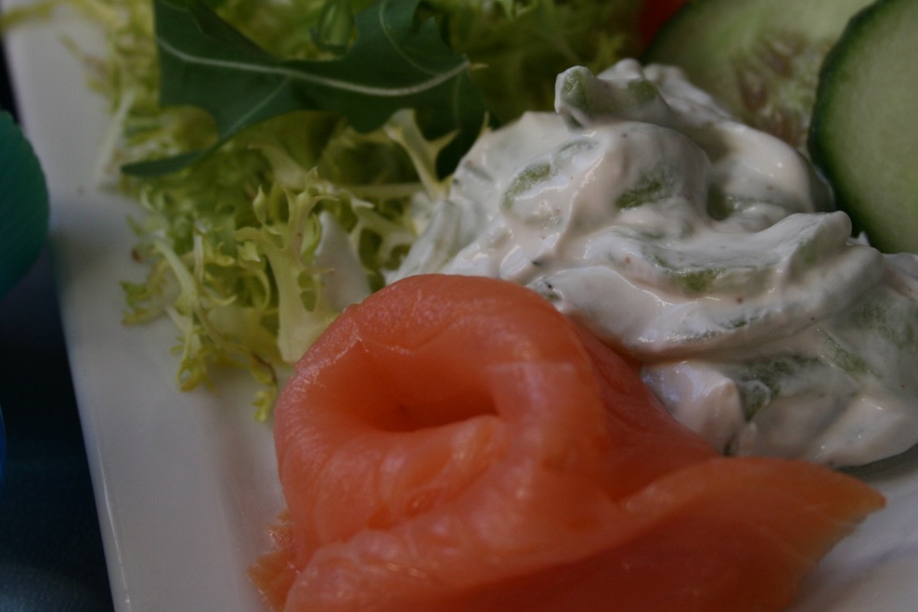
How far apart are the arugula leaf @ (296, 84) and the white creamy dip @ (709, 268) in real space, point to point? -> Close to 5.9cm.
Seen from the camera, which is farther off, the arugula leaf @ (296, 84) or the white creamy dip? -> Looks like the arugula leaf.
